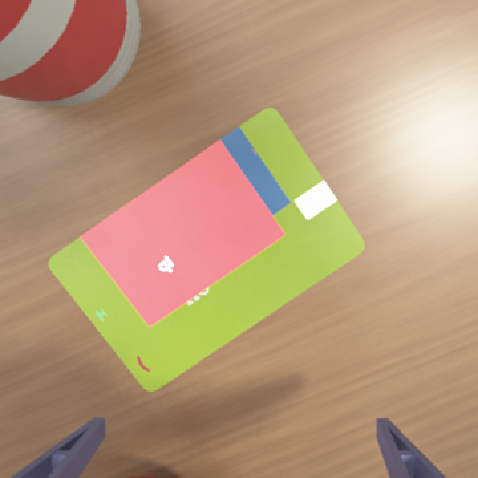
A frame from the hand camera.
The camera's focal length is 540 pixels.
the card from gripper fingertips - 0.06 m.
